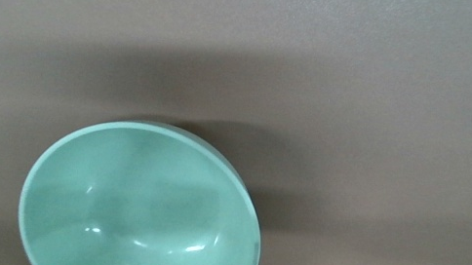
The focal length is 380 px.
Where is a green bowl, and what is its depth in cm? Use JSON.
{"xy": [137, 203], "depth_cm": 25.1}
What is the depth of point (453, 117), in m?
0.222
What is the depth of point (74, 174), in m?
0.231
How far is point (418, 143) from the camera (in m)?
0.229
